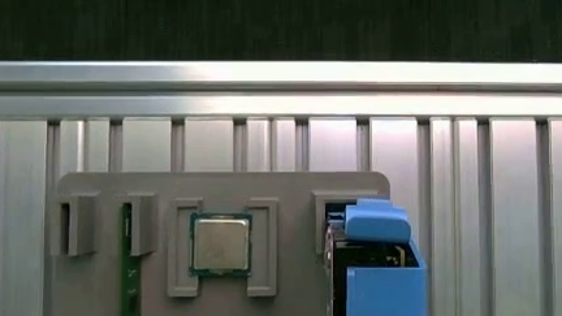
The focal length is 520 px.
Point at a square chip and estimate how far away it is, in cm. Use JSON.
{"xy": [221, 245], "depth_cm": 30.4}
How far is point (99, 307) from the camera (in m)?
0.310
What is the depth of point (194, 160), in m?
0.324
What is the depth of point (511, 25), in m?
1.181
